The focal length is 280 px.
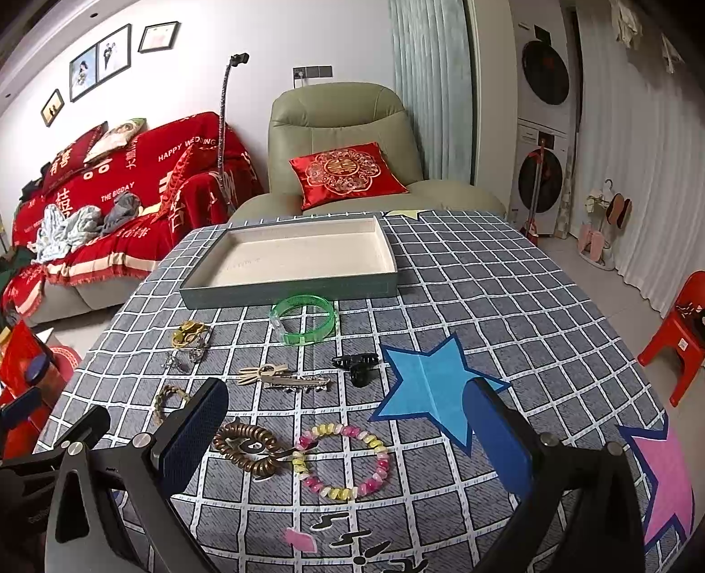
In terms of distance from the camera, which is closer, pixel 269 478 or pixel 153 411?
pixel 269 478

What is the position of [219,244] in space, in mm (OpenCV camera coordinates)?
(-240, -79, 460)

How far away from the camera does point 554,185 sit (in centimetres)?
158.3

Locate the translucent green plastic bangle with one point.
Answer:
[304, 321]

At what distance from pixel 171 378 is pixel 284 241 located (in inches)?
12.75

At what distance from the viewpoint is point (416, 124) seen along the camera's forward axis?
1365 millimetres

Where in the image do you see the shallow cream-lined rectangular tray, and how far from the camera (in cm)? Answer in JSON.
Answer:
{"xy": [289, 287], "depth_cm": 32.8}

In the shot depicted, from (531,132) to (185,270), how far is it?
2019 millimetres

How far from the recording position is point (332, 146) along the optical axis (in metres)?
1.242

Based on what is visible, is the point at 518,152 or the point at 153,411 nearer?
the point at 153,411

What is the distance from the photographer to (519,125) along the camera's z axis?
4.358 ft

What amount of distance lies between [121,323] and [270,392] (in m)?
0.294

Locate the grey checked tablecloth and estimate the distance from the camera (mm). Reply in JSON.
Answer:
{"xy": [487, 287], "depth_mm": 358}

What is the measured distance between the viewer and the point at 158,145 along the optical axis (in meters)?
1.240

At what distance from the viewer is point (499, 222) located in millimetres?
571

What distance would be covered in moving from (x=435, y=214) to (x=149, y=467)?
0.639 metres

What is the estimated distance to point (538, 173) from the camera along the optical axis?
1.278m

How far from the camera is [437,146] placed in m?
1.252

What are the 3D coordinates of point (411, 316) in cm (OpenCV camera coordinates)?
(6.9, 3.4, 31.6)

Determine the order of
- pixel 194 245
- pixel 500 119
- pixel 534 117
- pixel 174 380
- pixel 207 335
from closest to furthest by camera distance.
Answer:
pixel 174 380, pixel 207 335, pixel 194 245, pixel 500 119, pixel 534 117
